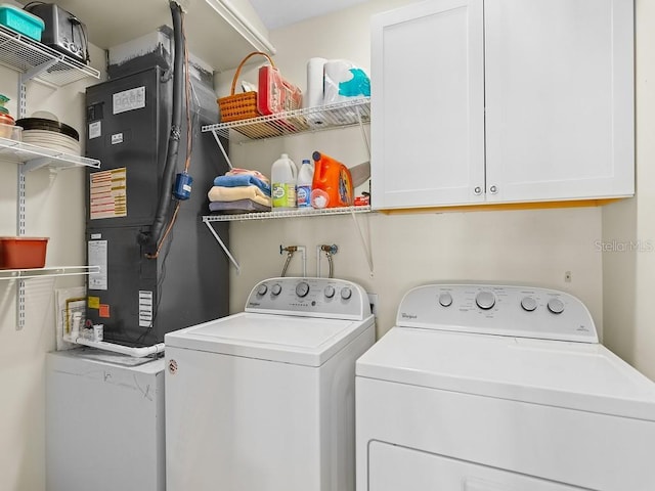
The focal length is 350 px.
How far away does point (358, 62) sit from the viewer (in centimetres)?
190

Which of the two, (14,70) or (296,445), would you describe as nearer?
(296,445)

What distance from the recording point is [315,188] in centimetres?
170

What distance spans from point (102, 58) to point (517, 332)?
2.53 m

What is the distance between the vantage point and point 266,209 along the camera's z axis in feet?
6.35

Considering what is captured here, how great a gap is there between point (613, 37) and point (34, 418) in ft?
9.44

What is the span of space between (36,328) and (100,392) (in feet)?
1.61

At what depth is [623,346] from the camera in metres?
1.30

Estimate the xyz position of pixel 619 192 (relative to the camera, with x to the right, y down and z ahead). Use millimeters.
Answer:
(988, -178, 1188)

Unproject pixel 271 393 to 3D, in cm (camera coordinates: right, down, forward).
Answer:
(-19, 51, 121)

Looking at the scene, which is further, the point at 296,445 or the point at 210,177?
the point at 210,177

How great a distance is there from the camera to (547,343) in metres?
1.34

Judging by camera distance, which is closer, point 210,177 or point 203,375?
point 203,375

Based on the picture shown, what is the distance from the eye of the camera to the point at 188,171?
1841mm

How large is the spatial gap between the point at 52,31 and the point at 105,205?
770 mm

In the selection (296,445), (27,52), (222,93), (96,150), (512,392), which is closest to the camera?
(512,392)

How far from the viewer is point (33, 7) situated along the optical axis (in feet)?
4.82

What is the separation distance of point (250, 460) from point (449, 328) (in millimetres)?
944

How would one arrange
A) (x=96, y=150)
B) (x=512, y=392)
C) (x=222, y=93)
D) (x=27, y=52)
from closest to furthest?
(x=512, y=392), (x=27, y=52), (x=96, y=150), (x=222, y=93)

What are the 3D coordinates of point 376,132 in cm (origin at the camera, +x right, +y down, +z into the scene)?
(21, -49, 152)

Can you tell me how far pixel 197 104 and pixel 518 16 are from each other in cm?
156

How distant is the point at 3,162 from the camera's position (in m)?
1.58

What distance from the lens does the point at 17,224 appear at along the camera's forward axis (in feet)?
5.30
